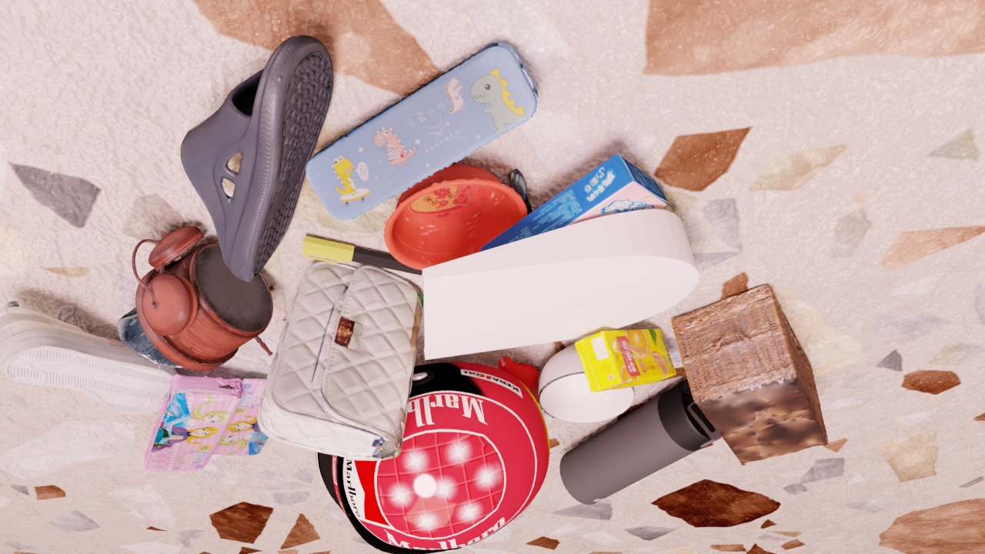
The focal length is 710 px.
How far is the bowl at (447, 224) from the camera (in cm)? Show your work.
Opposite edges: (386, 247), (522, 179)
Physical size across the line of sight ≈ 13.8 cm
Size in the image = sqrt((522 - 386)^2 + (247 - 179)^2) = 152 px
Distance = focal length * physical size / size in the image = 710 * 13.8 / 152 = 64.5 cm
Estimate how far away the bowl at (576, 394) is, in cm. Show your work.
Opposite edges: (546, 361), (620, 415)
Physical size across the line of sight ≈ 10.9 cm
Size in the image = sqrt((620 - 546)^2 + (415 - 361)^2) = 92 px
Distance = focal length * physical size / size in the image = 710 * 10.9 / 92 = 84.1 cm
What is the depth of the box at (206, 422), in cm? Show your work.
Opposite edges: (151, 437), (267, 437)
Physical size across the line of sight ≈ 15.5 cm
Size in the image = 267 - 151 = 116 px
Distance = focal length * physical size / size in the image = 710 * 15.5 / 116 = 94.9 cm
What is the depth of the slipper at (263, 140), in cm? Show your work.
Opposite edges: (308, 35), (229, 270)
Physical size across the line of sight ≈ 20.3 cm
Size in the image = sqrt((308 - 229)^2 + (270 - 35)^2) = 248 px
Distance = focal length * physical size / size in the image = 710 * 20.3 / 248 = 58.1 cm
